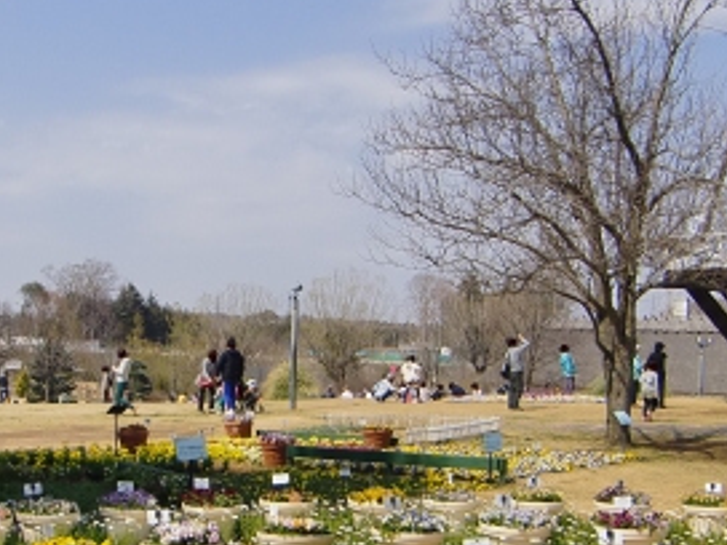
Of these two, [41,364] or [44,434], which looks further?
[41,364]

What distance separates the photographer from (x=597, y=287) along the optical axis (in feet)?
80.5

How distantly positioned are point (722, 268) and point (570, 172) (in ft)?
27.0

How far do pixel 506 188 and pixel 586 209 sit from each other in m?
1.39

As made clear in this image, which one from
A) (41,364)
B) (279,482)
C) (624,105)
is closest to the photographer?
(279,482)

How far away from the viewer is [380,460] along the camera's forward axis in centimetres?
1801

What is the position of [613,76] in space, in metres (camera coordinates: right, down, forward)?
(4.20, -3.33, 23.56)

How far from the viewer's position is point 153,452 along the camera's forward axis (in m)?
18.8

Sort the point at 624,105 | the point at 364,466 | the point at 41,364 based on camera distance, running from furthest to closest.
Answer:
the point at 41,364 > the point at 624,105 > the point at 364,466

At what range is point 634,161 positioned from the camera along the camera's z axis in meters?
23.7

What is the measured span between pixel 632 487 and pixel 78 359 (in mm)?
48831

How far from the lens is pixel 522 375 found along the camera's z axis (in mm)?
33830

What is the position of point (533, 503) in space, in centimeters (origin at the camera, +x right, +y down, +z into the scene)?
(169, 233, 1362)

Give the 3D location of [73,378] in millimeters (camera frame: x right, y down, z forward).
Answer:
(-11730, 4276, 52910)

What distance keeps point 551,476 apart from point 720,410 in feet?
51.4

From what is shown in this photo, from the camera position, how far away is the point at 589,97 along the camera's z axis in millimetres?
24026

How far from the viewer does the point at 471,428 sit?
84.2 feet

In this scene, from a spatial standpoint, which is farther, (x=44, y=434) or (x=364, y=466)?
(x=44, y=434)

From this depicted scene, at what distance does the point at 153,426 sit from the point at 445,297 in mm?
38173

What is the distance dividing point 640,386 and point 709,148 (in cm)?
925

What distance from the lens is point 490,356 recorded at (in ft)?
204

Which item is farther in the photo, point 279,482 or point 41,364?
point 41,364

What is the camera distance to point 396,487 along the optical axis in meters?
15.4
